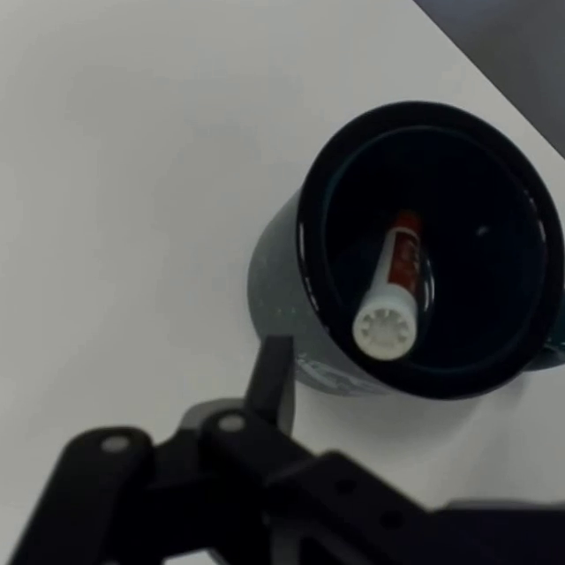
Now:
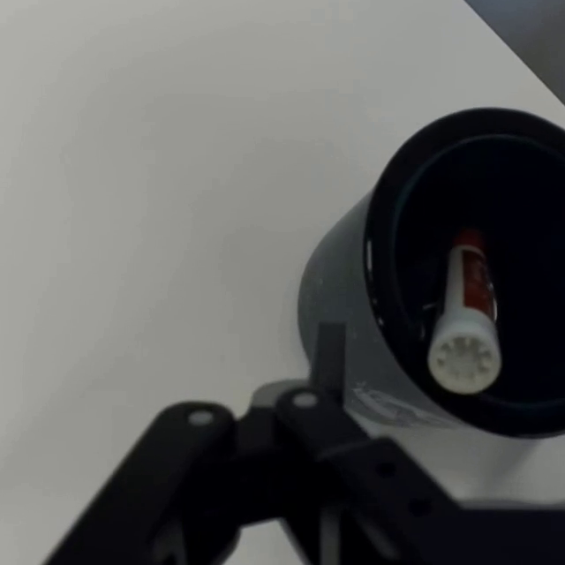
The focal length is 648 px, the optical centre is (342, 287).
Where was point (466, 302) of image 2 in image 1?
[390, 278]
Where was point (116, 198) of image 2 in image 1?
[71, 185]
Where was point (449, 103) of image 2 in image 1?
[392, 92]
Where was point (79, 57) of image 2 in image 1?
[32, 50]
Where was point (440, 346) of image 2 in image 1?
[363, 318]
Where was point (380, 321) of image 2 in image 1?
[311, 296]
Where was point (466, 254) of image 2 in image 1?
[399, 235]
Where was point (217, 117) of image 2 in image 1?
[168, 107]
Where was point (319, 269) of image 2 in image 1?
[264, 250]
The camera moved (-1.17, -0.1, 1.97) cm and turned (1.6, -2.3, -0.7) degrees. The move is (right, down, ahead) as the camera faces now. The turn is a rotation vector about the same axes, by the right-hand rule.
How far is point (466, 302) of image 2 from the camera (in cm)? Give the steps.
Match in image 1: (390, 278)
Lens distortion: small
Without the rotation = (390, 278) rotated by (-1.6, 2.3, 0.7) degrees = (416, 297)
Parallax in x = 416 - 466 = -50 px
Pixels from centre = 416 - 342 = 74 px
Depth = (focal length * move right - pixels from centre * move ahead) / parallax = (648 * (-1.17) - 74 * 1.97) / (-50) = (-758.16 - 145.78) / (-50) = -903.94 / (-50) = 18.1 cm
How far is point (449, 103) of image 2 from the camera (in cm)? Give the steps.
Match in image 1: (392, 92)
Lens distortion: small
Without the rotation = (392, 92) rotated by (-1.6, 2.3, 0.7) degrees = (420, 112)
Parallax in x = 420 - 449 = -29 px
Pixels from centre = 420 - 342 = 78 px
Depth = (focal length * move right - pixels from centre * move ahead) / parallax = (648 * (-1.17) - 78 * 1.97) / (-29) = (-758.16 - 153.66) / (-29) = -911.82 / (-29) = 31.4 cm
